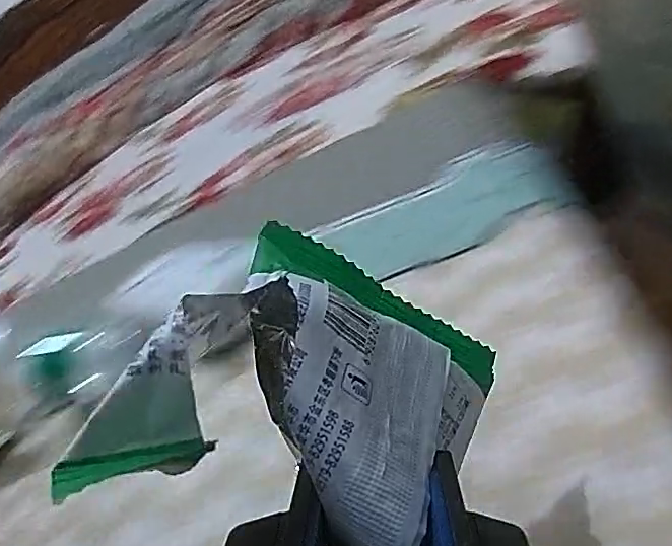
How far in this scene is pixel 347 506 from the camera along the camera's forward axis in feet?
0.32

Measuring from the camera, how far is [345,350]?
0.366 ft

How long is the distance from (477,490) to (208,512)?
10.4cm

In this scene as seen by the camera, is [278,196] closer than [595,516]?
No

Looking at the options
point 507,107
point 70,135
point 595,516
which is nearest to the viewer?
point 595,516

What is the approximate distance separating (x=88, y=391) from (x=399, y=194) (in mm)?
211

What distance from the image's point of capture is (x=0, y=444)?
0.32 metres

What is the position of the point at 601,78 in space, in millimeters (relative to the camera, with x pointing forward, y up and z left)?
(514, 181, -237)

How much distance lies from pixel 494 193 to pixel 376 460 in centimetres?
24.2

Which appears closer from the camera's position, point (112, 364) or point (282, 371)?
point (282, 371)

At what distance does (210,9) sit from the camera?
6.071ft

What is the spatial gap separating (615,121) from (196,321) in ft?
1.74

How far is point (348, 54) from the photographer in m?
1.10

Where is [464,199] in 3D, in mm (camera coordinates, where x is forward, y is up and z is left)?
(331, 40, -68)

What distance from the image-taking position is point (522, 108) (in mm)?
565

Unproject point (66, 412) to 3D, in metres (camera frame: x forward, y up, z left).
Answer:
(0.335, -0.078, 0.158)

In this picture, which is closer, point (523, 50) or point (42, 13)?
point (523, 50)

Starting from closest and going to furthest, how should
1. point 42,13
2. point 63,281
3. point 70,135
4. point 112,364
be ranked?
1. point 112,364
2. point 63,281
3. point 70,135
4. point 42,13

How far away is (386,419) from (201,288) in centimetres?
21.5

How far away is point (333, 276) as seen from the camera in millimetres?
132

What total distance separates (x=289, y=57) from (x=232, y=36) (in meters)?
0.24

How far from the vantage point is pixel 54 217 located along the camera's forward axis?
118.0 cm

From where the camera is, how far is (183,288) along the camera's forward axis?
31.5cm
